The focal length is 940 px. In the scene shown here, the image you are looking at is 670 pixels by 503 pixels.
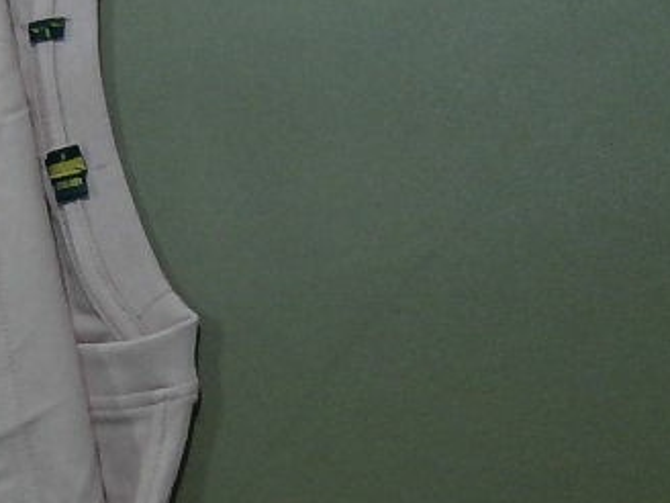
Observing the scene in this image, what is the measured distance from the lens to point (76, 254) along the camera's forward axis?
0.29 meters

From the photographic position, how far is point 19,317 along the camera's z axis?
11.42 inches

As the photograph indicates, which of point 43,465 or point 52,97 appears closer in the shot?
point 43,465

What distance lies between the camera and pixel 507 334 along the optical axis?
0.889 feet

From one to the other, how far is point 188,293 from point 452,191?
3.33 inches

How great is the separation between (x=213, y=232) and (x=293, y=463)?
74 millimetres

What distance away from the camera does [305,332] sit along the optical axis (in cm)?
28.0

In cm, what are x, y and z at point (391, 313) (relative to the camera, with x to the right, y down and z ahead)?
(1.6, 1.8, 27.7)

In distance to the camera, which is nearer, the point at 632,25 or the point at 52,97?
the point at 632,25

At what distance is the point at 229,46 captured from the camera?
29.7 cm

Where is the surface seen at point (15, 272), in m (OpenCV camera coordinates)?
(-0.101, 0.007, 0.292)

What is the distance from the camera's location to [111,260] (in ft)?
0.96

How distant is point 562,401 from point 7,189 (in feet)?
0.59

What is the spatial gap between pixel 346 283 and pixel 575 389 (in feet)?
0.23

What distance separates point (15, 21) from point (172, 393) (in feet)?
0.45

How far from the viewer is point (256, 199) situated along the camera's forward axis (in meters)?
0.29

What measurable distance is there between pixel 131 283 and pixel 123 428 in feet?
0.15

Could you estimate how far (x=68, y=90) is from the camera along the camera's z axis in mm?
302

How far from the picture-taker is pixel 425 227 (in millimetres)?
279

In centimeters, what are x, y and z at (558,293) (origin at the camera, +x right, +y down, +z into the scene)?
(6.2, 1.2, 27.1)

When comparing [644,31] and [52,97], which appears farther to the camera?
[52,97]
